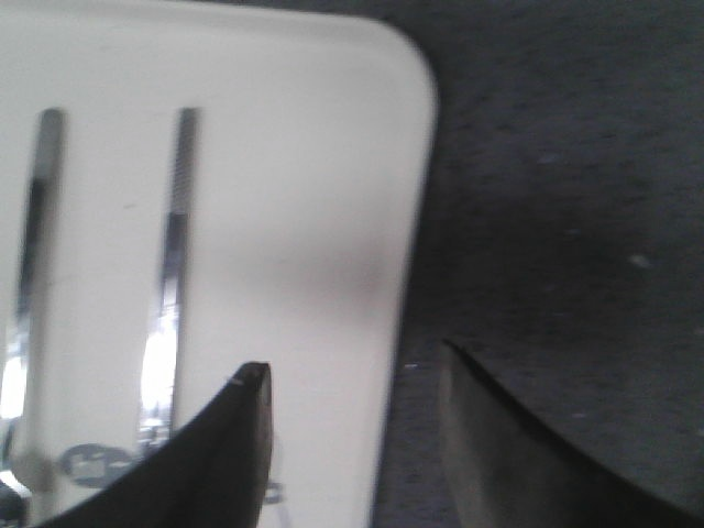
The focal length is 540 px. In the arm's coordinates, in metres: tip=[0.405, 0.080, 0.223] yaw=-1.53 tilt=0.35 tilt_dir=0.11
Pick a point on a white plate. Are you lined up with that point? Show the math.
White plate: at (316, 103)
Spot straight below the gripper: (366, 328)
Gap right in the picture ≈ -0.017 m
Gap up in the picture ≈ 0.089 m
Picture right, in the arm's axes = (cos(yaw), sin(yaw)) = (cos(-1.53), sin(-1.53)) = (0.041, -0.999)
Picture up, in the arm's axes = (-sin(yaw), cos(yaw)) = (0.999, 0.041)
Move = gap right × picture right + gap up × picture up = -0.017 × (0.041, -0.999) + 0.089 × (0.999, 0.041) = (0.088, 0.021) m
Goal = tip + move = (0.405, 0.080) + (0.088, 0.021) = (0.493, 0.101) m
Length of the move = √(0.088² + 0.021²) = 0.090 m
Lined up (within 0.02 m)? 0.090 ≥ 0.02, so no
